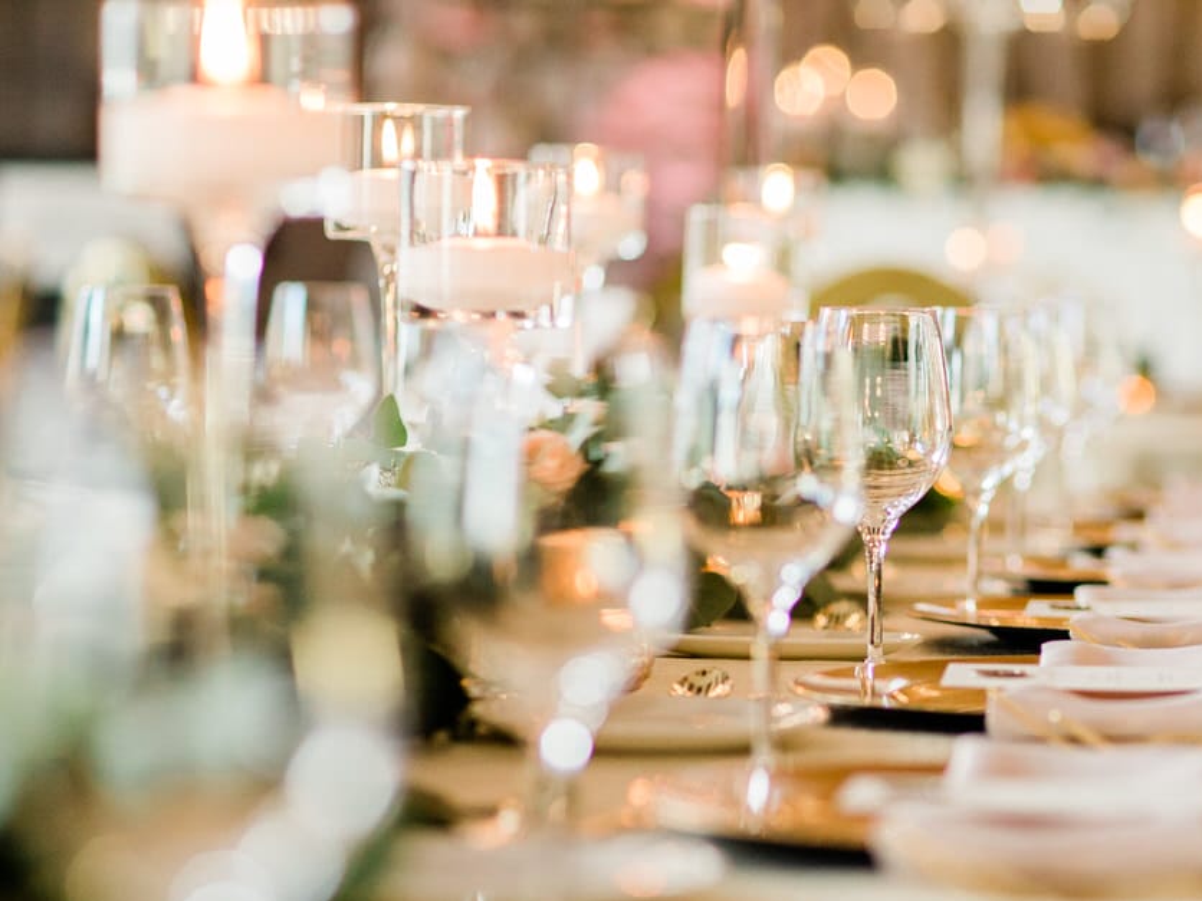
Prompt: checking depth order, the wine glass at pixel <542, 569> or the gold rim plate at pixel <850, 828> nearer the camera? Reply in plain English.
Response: The wine glass sits closer.

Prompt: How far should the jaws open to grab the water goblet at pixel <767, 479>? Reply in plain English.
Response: 7 centimetres or so.

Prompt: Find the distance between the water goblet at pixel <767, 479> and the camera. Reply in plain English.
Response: It's 150 centimetres away.

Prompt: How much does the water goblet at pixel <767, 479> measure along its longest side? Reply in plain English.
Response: Looks like 20 centimetres.

